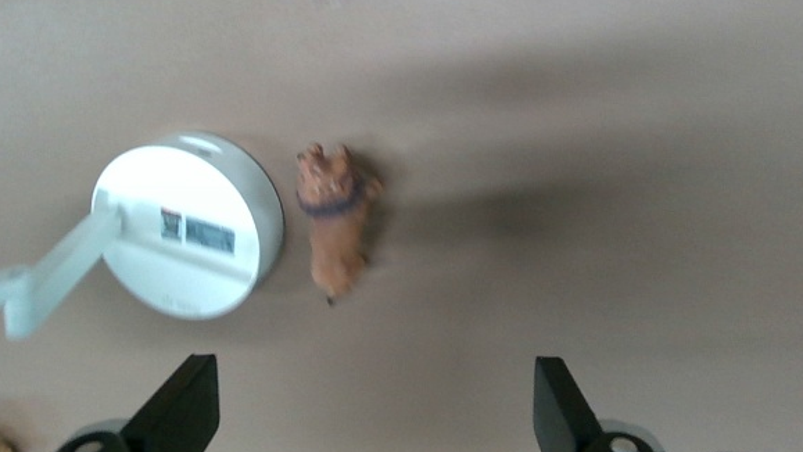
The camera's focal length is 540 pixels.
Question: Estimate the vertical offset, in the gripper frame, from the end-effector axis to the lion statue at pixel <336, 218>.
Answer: 2.4 centimetres up

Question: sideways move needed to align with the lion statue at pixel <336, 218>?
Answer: 3.0 centimetres left

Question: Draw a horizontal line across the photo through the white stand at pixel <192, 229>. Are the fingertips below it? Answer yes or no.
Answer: Yes

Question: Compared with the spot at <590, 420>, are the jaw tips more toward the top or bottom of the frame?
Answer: Top

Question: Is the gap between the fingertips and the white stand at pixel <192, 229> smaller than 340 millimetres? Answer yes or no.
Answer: Yes

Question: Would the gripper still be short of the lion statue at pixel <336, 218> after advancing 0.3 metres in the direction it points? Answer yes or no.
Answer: No

